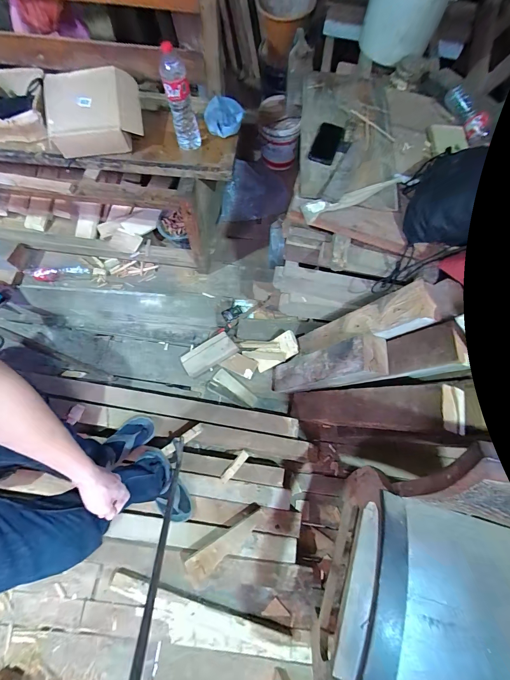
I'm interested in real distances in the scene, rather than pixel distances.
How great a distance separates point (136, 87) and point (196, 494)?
157.4 centimetres

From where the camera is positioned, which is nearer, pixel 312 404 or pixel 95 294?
pixel 312 404

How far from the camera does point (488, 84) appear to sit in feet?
3.987

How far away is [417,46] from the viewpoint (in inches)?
44.64

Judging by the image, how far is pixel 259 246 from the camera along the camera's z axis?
1637 mm

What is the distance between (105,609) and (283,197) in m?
1.943

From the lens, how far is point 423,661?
702 mm

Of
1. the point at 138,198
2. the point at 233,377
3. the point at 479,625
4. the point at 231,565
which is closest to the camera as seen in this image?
the point at 479,625

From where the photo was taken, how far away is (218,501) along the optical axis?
3.503ft

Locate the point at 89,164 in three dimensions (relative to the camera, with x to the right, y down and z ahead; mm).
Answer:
(-657, -697, 1181)

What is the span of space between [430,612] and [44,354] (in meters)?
1.662

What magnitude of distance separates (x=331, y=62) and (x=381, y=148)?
734 millimetres

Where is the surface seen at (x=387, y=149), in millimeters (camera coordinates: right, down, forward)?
(416, -600, 937)

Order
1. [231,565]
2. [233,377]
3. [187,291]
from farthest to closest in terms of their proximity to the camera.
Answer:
1. [187,291]
2. [233,377]
3. [231,565]

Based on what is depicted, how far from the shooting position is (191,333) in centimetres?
141.4

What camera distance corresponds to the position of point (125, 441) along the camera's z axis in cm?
108.5

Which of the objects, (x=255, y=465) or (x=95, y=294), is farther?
(x=95, y=294)

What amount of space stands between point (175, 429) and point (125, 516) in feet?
1.067

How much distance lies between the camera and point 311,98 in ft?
3.356

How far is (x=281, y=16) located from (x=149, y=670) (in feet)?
8.782

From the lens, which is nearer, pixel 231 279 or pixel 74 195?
pixel 74 195

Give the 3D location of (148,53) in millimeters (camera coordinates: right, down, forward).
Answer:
(-405, -1087, 1133)

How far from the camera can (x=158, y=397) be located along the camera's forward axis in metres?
1.197
